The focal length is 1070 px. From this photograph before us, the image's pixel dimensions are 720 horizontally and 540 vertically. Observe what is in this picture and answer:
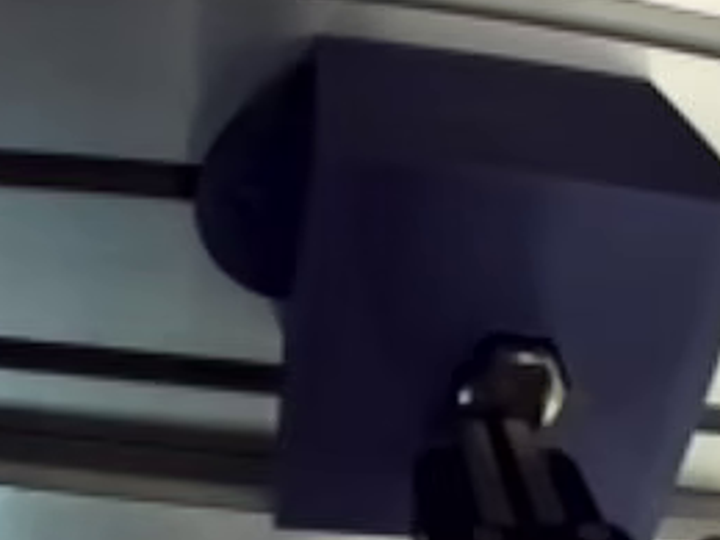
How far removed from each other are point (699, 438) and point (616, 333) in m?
0.12

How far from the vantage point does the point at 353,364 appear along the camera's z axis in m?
0.18

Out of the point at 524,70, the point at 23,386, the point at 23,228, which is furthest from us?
the point at 23,386

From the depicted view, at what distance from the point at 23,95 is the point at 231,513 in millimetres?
116

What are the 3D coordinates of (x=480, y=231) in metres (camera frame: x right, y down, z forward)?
(0.019, -0.006, 0.167)

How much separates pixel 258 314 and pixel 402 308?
0.08m

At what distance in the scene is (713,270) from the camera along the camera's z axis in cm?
17.1

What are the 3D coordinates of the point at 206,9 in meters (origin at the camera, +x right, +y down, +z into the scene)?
(-0.032, -0.055, 0.218)

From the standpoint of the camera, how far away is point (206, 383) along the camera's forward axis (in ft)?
0.86

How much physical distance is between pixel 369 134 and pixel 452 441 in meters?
0.05

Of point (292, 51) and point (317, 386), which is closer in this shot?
point (317, 386)

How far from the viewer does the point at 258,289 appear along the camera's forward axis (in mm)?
234

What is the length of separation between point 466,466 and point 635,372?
0.04 meters

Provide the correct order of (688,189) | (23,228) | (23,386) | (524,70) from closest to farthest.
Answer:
1. (688,189)
2. (524,70)
3. (23,228)
4. (23,386)

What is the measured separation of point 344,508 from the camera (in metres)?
0.19

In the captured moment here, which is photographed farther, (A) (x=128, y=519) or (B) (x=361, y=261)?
(A) (x=128, y=519)

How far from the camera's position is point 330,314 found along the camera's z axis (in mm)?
172

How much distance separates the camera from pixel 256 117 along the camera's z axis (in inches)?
8.80

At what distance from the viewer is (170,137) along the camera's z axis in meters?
0.23

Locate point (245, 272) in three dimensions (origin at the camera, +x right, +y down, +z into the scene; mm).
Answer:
(-25, 1, 230)

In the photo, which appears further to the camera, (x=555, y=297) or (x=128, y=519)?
(x=128, y=519)

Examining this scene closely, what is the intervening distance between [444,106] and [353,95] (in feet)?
0.05

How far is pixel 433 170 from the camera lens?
16.2cm
